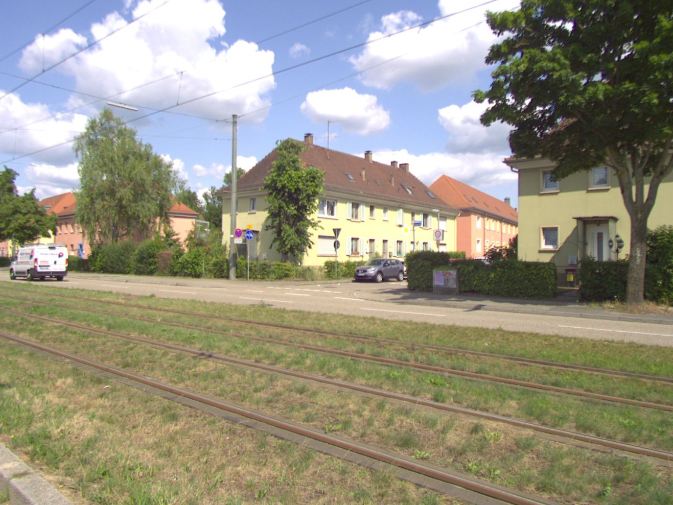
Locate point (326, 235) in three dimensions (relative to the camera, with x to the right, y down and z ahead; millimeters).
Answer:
(-803, -1228, 36997)

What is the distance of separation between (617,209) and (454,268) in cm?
814

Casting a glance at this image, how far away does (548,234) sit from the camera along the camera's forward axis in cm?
2469

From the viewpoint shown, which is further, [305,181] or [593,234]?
[305,181]

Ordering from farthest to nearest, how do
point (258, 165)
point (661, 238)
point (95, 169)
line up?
point (95, 169) > point (258, 165) > point (661, 238)

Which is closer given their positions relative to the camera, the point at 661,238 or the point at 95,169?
the point at 661,238

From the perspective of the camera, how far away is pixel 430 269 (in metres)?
22.5

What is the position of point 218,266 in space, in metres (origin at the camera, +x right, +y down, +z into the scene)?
(-8.14, 0.92, 33.43)

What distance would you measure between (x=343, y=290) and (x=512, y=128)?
9746 mm

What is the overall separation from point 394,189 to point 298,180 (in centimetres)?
1666

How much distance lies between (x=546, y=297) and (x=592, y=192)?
8479 millimetres

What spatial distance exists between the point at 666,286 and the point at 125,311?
56.4 feet

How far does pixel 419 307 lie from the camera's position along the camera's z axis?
14997 mm

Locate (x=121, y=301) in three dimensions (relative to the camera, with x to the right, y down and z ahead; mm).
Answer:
(-6544, 1450, 14706)

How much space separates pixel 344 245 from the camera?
3848 cm

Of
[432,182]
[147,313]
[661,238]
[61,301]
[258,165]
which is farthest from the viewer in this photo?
[432,182]

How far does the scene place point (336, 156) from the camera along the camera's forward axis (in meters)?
42.6

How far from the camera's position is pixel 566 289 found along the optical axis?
19561 mm

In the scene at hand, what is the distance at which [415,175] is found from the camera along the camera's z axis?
5344 centimetres

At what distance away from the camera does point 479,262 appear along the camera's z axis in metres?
21.2

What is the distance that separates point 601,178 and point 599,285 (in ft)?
24.0

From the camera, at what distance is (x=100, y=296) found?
668 inches

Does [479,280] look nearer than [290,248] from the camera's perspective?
Yes
